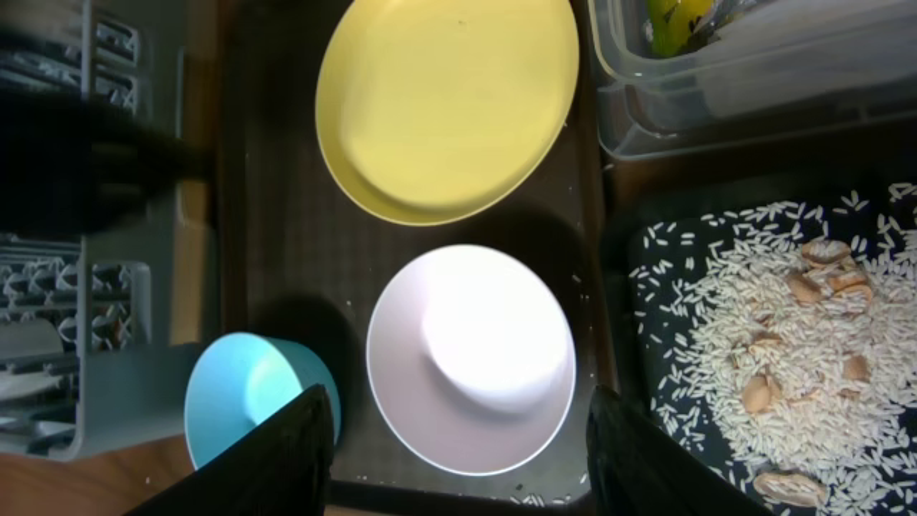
Is the round yellow plate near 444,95 within a radius of 51 cm around the gripper fingertips? Answer in JSON.
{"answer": true}
Up or down, in the image from the gripper's camera, to point the fingers at the black tray near 810,185? Answer in JSON.
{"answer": "up"}
For the next grasp on the light blue bowl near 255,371, shift left or shift right? Answer in JSON.
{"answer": "left"}
teleop check: sideways distance from claw to the brown tray near 313,255 in centimeters? Answer in JSON. Positive means right.
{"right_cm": -10.8}
In which lateral direction, left or right, does the black tray near 810,185 sit relative to the gripper? Answer in JSON.
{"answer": "right"}
After a 31 cm push forward along its pointing axis, is the end effector still shy of the light blue bowl? Answer in JSON.
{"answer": false}
